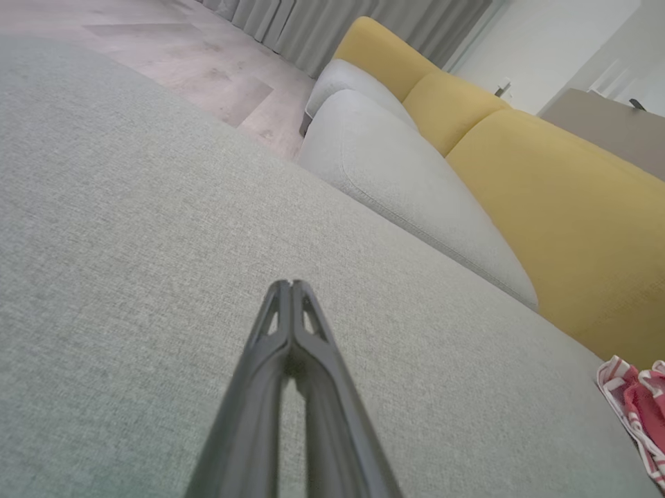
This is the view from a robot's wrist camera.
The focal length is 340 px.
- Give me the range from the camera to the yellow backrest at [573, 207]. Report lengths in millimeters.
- 913 mm
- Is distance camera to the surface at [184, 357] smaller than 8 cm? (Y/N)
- N
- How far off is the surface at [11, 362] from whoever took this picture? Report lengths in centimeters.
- 10.7 cm
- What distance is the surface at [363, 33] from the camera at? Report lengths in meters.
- 2.471 m
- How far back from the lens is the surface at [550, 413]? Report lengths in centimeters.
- 30.3 cm
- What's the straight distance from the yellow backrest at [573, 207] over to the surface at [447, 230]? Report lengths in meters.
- 0.445 m
